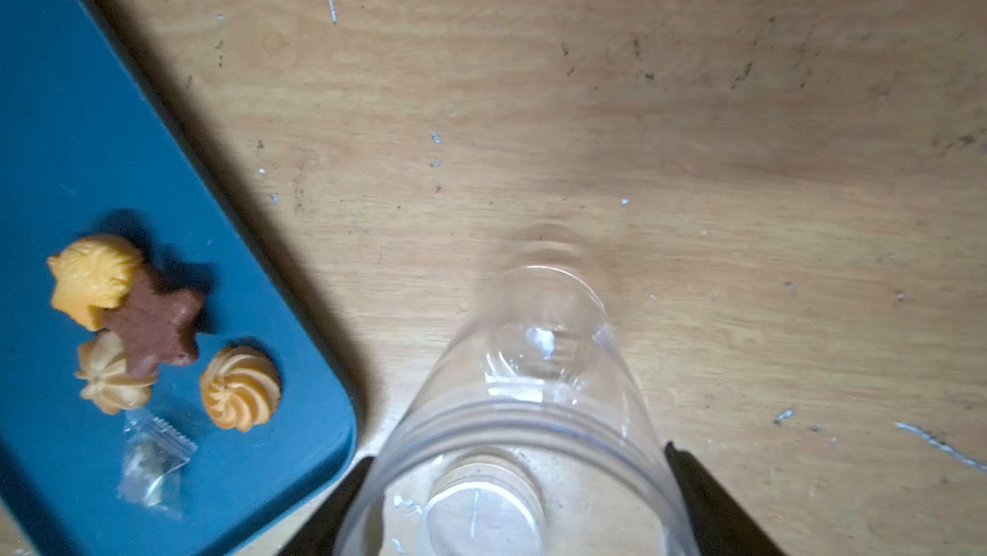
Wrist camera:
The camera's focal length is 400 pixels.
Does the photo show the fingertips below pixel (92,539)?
No.

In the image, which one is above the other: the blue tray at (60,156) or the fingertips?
The blue tray at (60,156).

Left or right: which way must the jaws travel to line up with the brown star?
Left.

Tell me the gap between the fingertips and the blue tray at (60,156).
29.0 centimetres.

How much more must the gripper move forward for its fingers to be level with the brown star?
9.8 centimetres.

